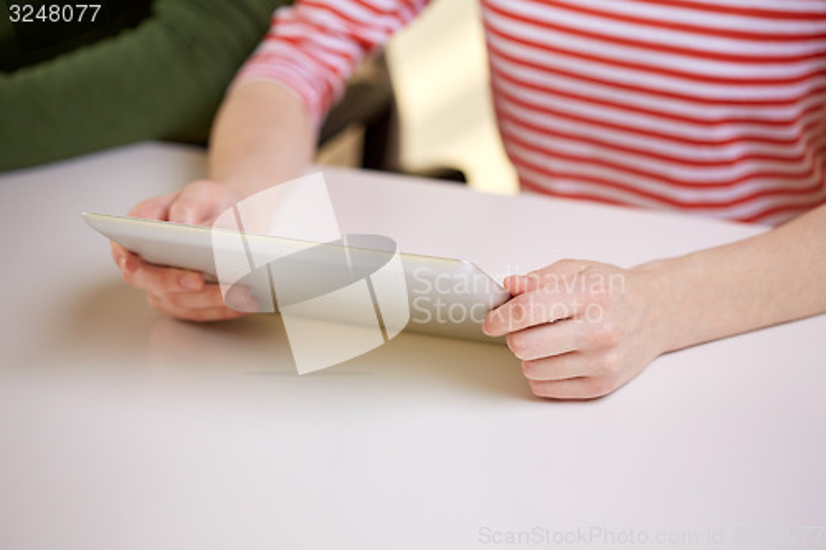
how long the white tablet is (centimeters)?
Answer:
Around 22.5 cm, longest side.
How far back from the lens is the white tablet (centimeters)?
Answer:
It's 75.8 cm away.
